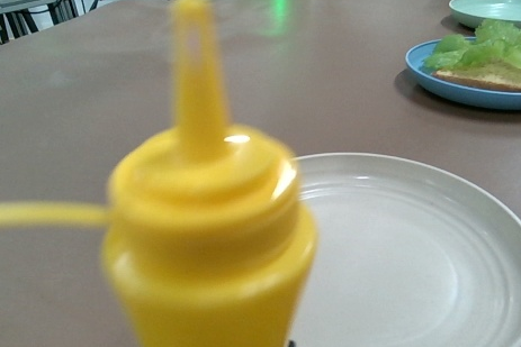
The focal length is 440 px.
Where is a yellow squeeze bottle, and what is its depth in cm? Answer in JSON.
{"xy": [208, 249], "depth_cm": 7.5}
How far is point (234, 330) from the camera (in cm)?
8.0
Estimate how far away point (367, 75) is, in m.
0.545
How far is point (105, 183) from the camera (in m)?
0.363
